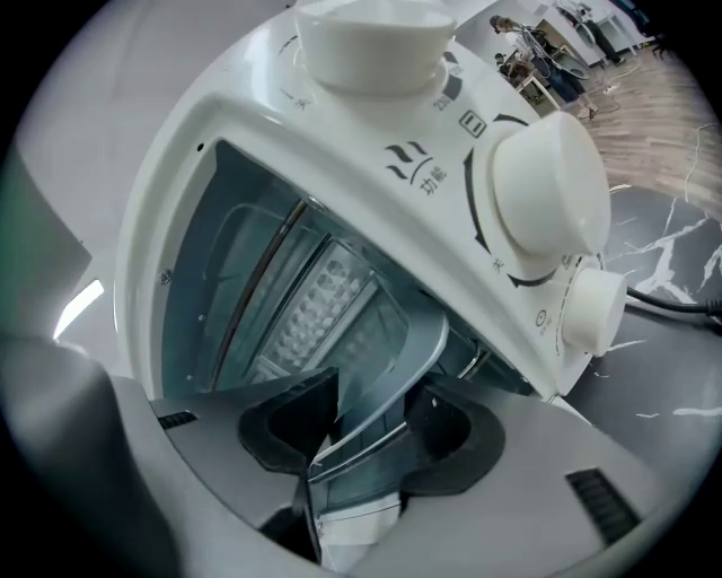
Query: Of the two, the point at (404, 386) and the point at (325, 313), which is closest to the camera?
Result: the point at (404, 386)
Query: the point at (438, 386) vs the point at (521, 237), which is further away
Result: the point at (438, 386)
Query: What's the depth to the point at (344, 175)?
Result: 0.035 m
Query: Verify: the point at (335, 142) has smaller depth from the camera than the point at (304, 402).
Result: yes
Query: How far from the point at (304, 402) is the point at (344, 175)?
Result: 0.083 m
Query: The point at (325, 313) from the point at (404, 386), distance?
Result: 0.239 m
